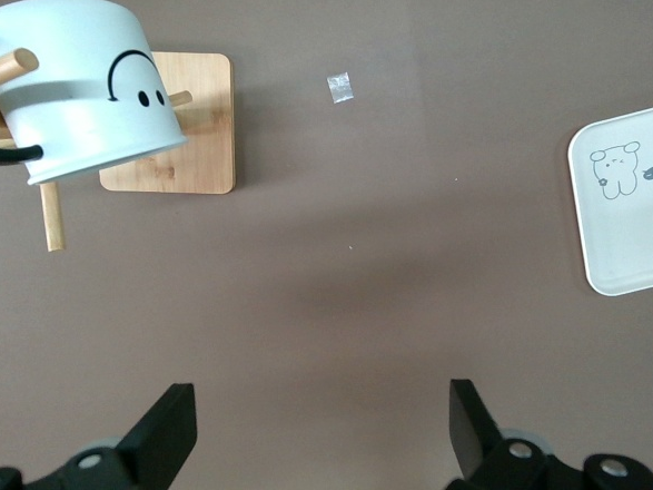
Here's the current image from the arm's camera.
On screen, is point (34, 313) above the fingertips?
yes

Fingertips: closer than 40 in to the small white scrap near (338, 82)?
yes

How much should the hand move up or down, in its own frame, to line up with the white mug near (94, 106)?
up: 4.8 in

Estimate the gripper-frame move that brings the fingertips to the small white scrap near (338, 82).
left: 0.3 in, up: 7.8 in, forward: 13.9 in

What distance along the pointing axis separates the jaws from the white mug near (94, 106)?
3.0 in

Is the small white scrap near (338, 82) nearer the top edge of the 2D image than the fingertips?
yes

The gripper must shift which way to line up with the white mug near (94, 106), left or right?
left

